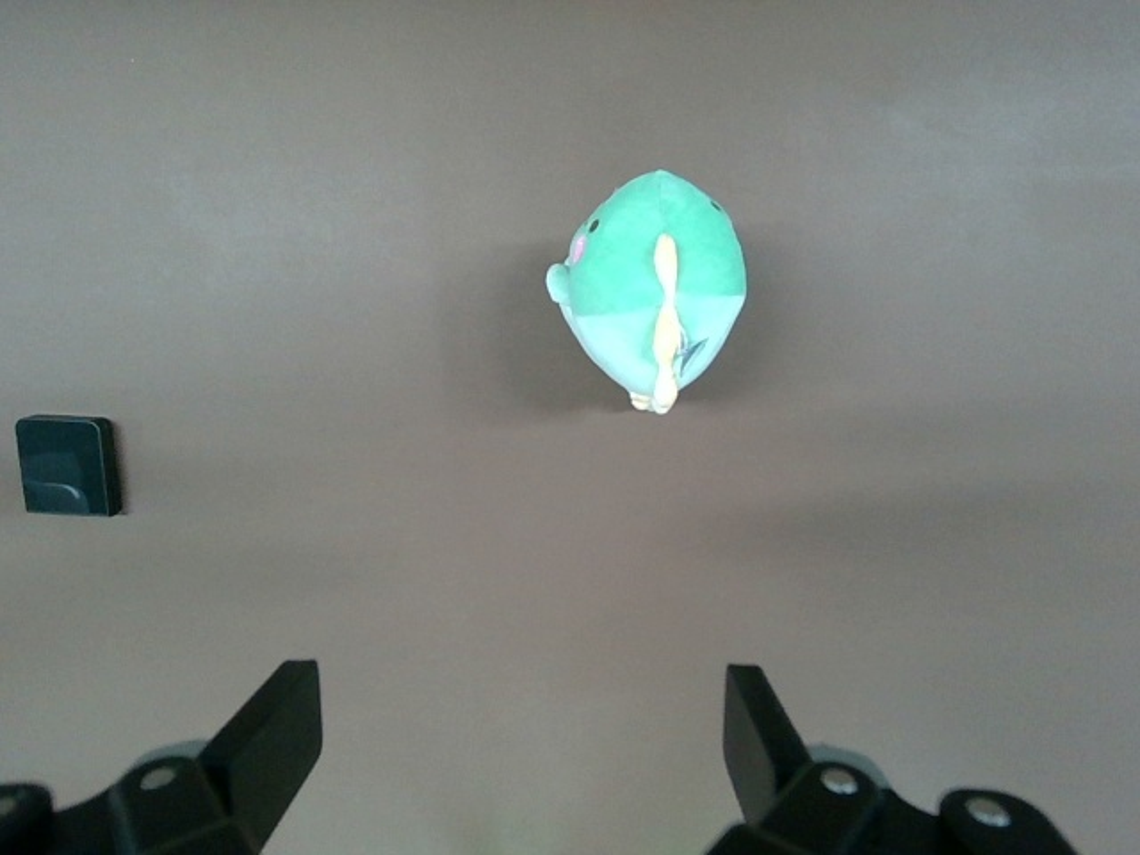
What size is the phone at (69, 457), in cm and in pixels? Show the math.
Actual size: about 8.6 cm
Edges: (69, 415), (69, 513)
Size in the image = 513 - 415 = 98 px
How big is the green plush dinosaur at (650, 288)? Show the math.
Actual size: about 11.3 cm
Edges: (590, 357), (722, 208)
Size in the image = sqrt((722 - 590)^2 + (357 - 208)^2) = 199 px
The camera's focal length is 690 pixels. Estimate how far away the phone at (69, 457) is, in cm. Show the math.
Depth = focal length * actual size / size in the image = 690 * 8.6 / 98 = 60.6 cm
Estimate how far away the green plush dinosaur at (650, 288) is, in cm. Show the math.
Depth = focal length * actual size / size in the image = 690 * 11.3 / 199 = 39.2 cm
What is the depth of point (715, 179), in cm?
52.7
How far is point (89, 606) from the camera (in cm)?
61.8
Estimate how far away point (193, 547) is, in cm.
60.4
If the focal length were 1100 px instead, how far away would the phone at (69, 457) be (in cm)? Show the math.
Depth = focal length * actual size / size in the image = 1100 * 8.6 / 98 = 96.5 cm
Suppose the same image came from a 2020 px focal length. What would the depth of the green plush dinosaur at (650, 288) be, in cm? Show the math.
Depth = focal length * actual size / size in the image = 2020 * 11.3 / 199 = 114.7 cm
